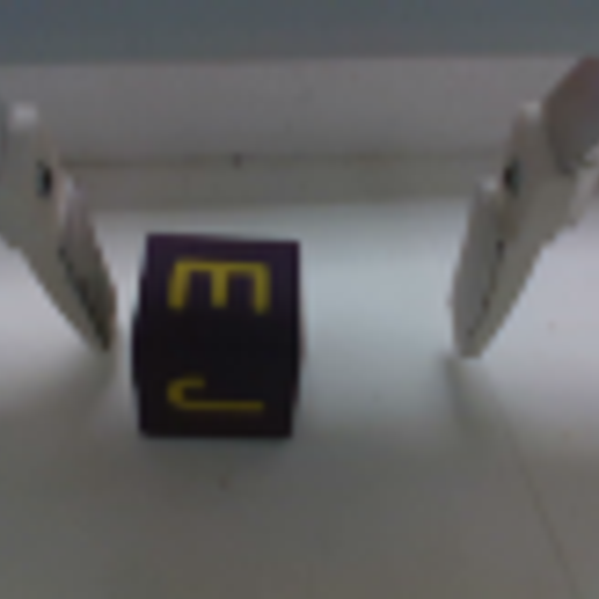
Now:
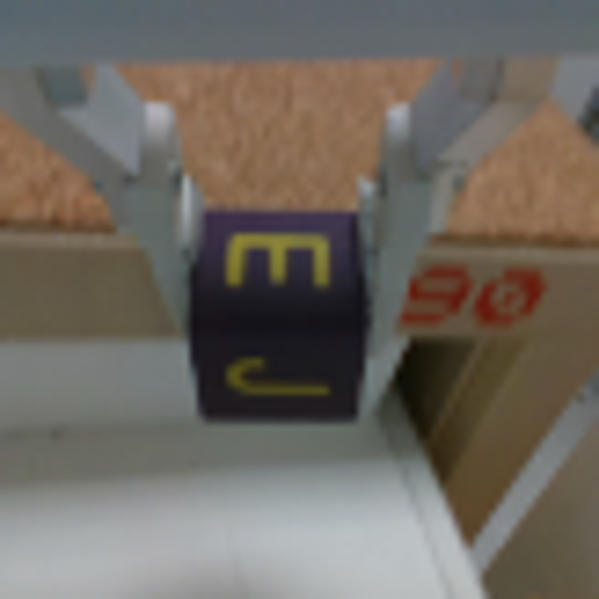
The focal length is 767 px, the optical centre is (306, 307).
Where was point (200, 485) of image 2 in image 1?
[398, 213]
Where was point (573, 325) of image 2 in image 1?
out of view
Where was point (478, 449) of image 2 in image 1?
out of view
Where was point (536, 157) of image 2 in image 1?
out of view
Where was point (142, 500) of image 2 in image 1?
[334, 225]
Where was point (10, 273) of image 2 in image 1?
out of view
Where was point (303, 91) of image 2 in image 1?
out of view
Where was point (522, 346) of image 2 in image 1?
out of view
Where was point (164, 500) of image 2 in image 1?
[359, 225]
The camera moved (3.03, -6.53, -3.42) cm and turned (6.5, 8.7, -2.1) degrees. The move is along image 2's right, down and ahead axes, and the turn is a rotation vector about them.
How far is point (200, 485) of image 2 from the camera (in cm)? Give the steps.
Match in image 1: (398, 213)
Lens distortion: small
Without the rotation = (398, 213) rotated by (-6.5, -8.7, 2.1) degrees = (282, 302)
Disparity in y = 302 - 485 = -183 px
Pixels from centre = 302 - 307 = -5 px
Depth = (focal length × move down - pixels from centre × move ahead) / disparity = (767 × (-6.53) - (-5) × (-3.42)) / (-183) = (-5008.51 - 17.1) / (-183) = -5025.61 / (-183) = 27.5 cm
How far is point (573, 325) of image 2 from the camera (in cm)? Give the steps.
Match in image 1: out of view, so can't triangulate
Estimated depth ≈ 27.5 cm
